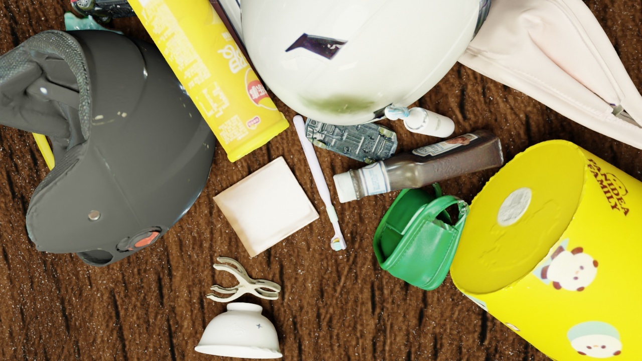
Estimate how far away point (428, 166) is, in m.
0.535
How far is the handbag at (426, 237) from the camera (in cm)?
55.5
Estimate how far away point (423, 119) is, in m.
0.474
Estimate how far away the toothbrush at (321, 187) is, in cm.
61.4
